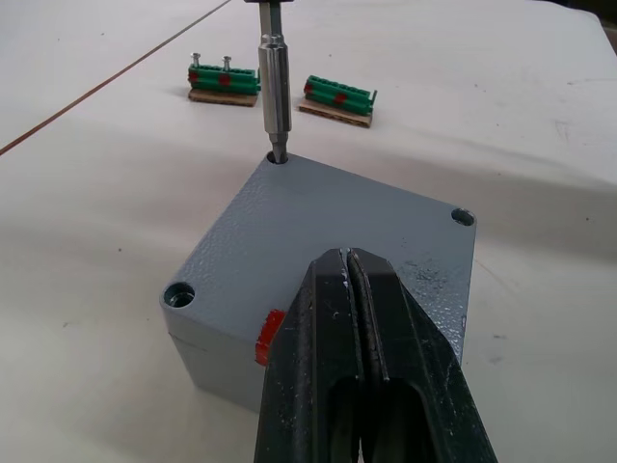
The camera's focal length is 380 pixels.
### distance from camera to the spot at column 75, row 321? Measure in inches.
Its depth is about 5.7 in.

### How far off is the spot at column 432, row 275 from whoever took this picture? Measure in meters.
It's roughly 0.110 m from the lens.

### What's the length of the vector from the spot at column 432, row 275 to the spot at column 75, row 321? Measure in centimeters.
Just about 13.2 cm.

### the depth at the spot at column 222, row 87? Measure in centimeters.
25.3 cm, roughly.

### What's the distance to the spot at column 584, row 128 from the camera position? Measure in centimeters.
29.0 cm from the camera.

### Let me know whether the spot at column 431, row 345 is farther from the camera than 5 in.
no

